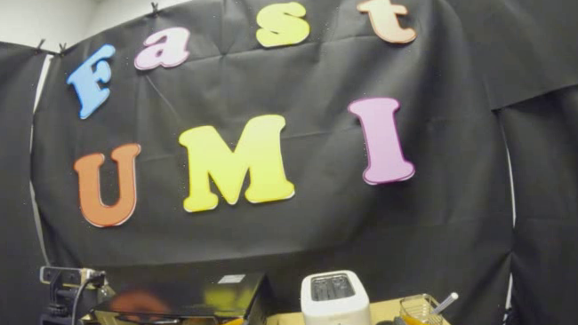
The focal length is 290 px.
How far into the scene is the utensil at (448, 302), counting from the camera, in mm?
In this image, the depth of the utensil at (448, 302) is roughly 401 mm.
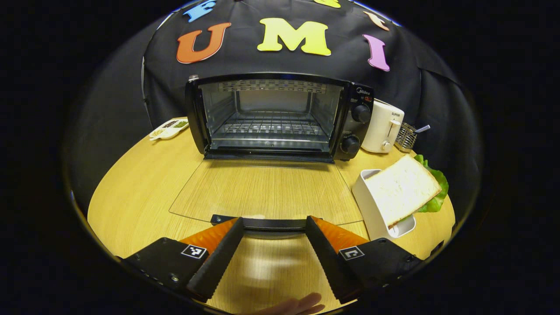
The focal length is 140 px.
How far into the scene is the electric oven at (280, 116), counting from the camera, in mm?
In this image, the depth of the electric oven at (280, 116) is roughly 393 mm.
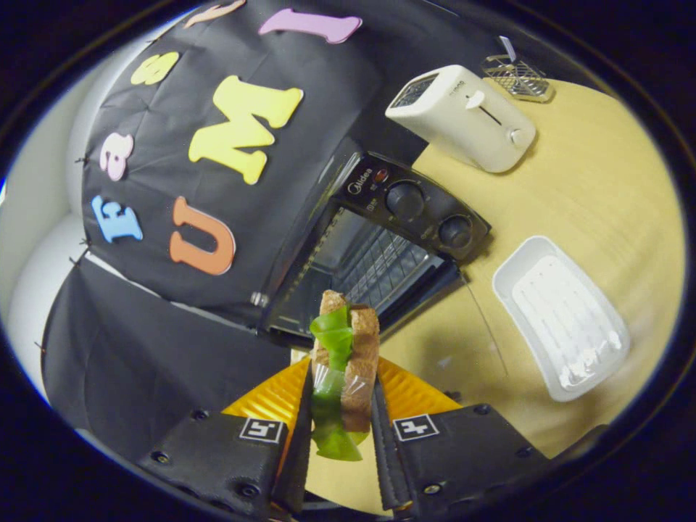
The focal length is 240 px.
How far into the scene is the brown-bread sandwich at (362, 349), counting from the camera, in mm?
In this image, the depth of the brown-bread sandwich at (362, 349) is roughly 109 mm.
